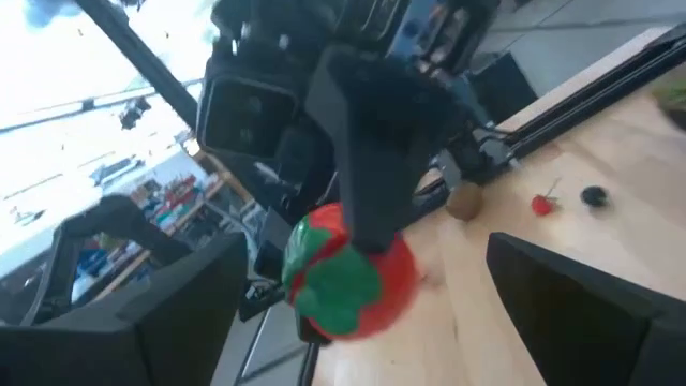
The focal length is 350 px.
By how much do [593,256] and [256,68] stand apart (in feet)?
1.206

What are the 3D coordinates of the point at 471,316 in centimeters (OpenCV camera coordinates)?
(14.7, 14.2, 39.2)

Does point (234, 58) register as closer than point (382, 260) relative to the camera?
No

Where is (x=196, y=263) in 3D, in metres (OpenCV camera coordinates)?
(-0.033, 0.016, 0.080)

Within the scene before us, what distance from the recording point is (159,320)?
0.201 feet

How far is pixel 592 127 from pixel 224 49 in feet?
1.841

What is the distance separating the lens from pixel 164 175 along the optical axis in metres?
3.722

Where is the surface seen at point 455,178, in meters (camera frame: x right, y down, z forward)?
(0.203, -0.023, 0.621)

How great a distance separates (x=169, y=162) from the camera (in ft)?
12.405

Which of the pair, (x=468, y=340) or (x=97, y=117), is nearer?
(x=468, y=340)

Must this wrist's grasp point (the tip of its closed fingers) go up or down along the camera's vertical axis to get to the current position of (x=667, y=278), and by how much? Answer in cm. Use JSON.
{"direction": "down", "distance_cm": 5.4}

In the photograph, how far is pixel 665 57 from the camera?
51.4 centimetres

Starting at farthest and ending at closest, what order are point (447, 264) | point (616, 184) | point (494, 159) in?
point (494, 159) > point (447, 264) > point (616, 184)

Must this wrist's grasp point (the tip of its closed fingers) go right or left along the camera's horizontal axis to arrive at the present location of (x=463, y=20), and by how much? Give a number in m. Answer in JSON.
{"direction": "right", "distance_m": 0.037}

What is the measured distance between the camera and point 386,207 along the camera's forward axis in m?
0.094

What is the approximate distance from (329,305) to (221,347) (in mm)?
29

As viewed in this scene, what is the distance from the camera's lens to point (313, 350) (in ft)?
1.776

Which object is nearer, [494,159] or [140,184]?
[494,159]

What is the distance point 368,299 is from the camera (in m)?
0.091

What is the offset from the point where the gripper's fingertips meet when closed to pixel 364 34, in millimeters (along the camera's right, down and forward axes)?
(-1, -79, 25)

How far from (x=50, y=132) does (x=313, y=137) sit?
12.646ft

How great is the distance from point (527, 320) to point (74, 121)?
403.4cm

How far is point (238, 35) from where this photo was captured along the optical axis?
6.44 inches

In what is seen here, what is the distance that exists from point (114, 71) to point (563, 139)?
12.773ft

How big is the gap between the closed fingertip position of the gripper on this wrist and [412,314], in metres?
0.389

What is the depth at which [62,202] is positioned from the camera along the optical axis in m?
3.030

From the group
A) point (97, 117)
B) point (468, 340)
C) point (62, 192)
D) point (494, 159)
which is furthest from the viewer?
point (97, 117)
